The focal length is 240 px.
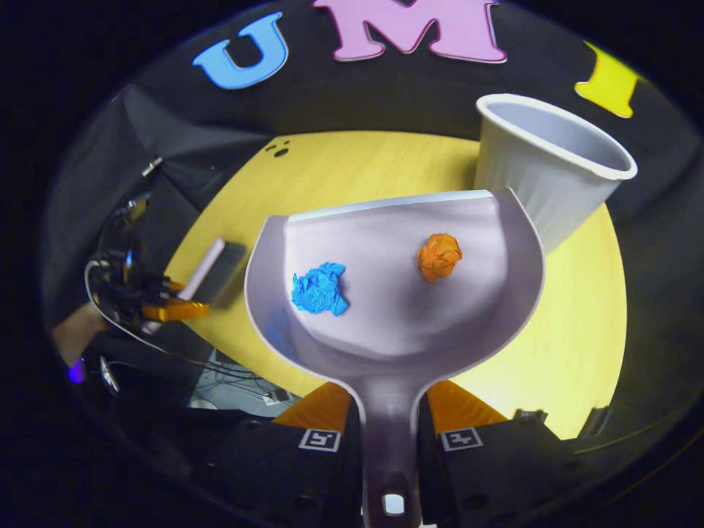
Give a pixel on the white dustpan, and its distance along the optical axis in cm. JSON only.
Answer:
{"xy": [394, 323], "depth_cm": 15.0}

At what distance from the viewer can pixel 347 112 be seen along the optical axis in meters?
0.506

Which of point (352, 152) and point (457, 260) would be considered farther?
point (352, 152)

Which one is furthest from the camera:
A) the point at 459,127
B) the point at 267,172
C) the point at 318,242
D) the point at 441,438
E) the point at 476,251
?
the point at 267,172

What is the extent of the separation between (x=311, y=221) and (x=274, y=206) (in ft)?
1.073

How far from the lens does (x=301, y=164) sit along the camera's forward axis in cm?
54.0

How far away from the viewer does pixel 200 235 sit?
500mm

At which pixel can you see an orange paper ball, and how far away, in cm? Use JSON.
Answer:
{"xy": [439, 256], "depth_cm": 15.0}

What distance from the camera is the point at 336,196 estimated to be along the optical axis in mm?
435

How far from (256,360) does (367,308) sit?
0.900 ft

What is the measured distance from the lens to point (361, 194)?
42.0 cm

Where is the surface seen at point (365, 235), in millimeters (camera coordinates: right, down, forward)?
(10, -25, 179)

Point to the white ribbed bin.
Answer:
(548, 172)

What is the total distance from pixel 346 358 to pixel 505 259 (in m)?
0.134

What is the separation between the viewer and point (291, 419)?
80mm

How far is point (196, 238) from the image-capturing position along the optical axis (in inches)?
19.57

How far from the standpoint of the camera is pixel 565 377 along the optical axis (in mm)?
177

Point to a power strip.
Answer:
(278, 397)

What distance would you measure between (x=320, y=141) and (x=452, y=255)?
620 mm

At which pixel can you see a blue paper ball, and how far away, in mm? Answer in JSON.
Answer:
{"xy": [319, 289], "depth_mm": 173}

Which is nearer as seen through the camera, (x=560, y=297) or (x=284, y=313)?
(x=284, y=313)

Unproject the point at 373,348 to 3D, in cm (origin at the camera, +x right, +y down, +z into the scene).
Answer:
(1.3, 6.4, 14.6)
